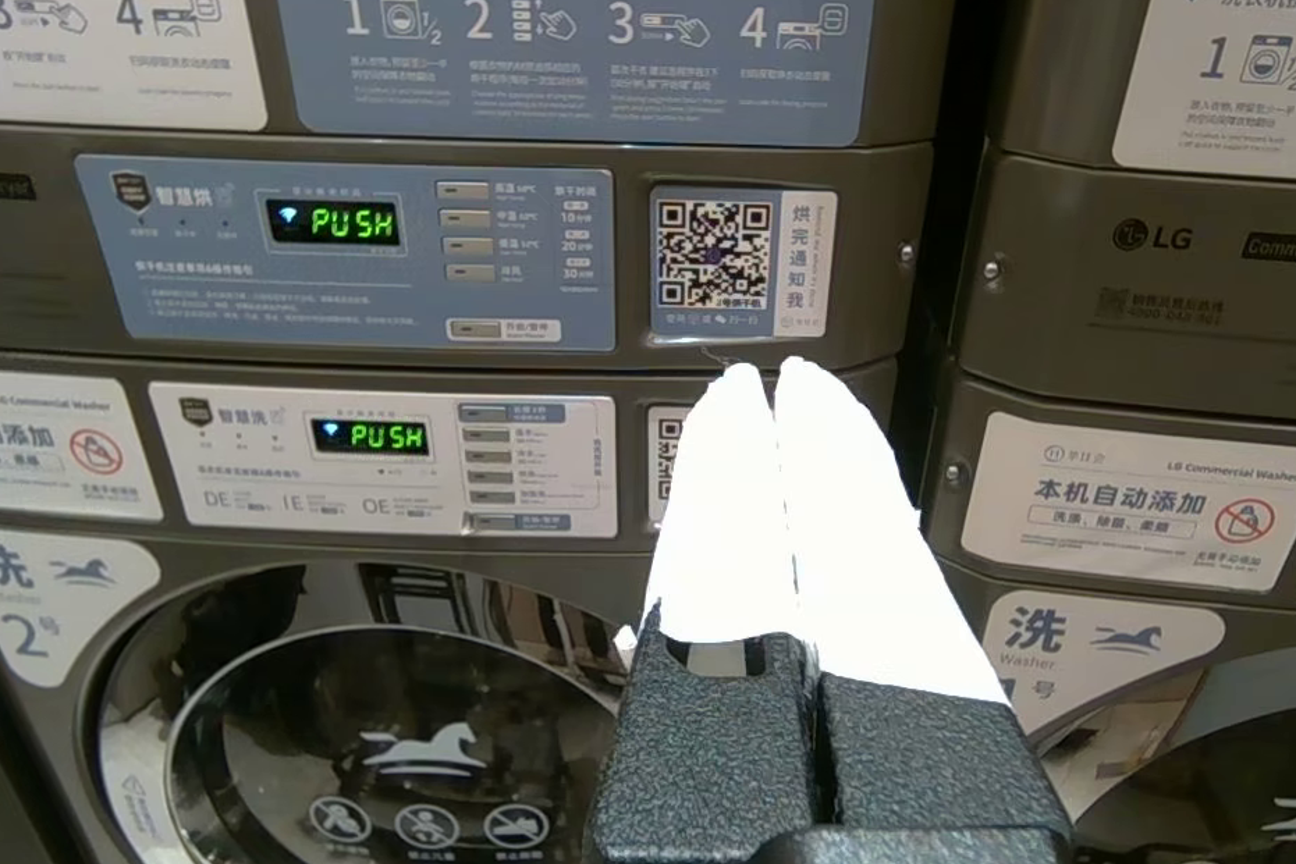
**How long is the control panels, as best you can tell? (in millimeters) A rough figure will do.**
approx. 277mm

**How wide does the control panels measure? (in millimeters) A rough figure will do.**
approx. 103mm

